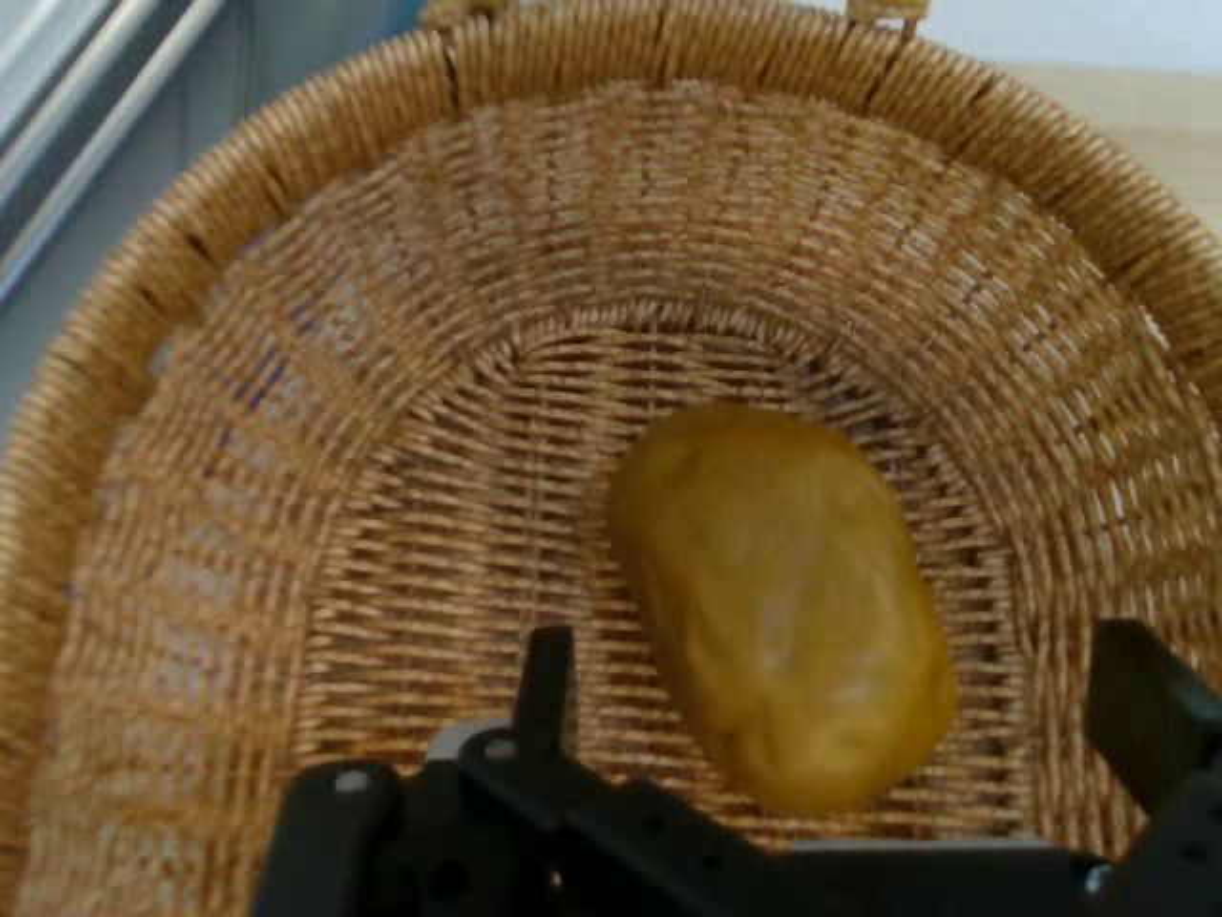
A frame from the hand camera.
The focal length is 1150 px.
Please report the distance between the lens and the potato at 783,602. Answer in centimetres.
22.9cm
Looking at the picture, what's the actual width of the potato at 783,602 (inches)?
2.3in
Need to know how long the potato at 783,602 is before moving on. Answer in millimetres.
92mm
